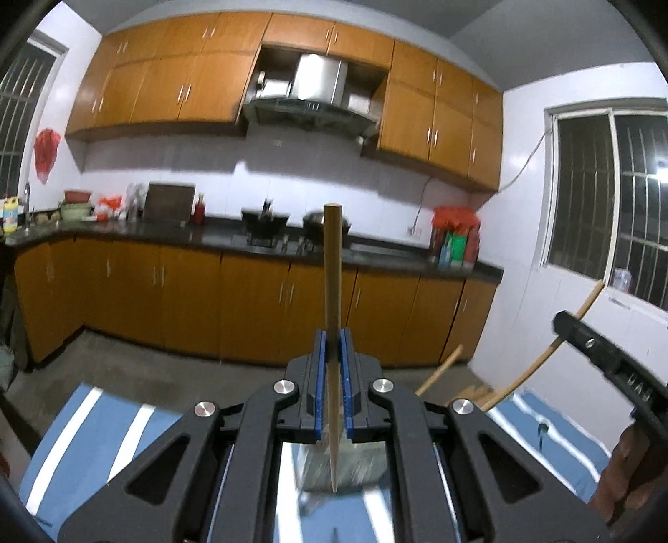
### What distance separates the point at 545,260 from the camera? Measure in feet. Digits only.
4.5

### Please report the distance between the lens and the point at 248,360. Measure in feet. Digits only.
4.9

### Compute the norm of the vector from the point at 401,214 to the point at 143,221. Measure in feet. Digits only.
6.8

### For the point at 456,186 and the point at 444,387, whose distance to the camera is larger?
point at 456,186

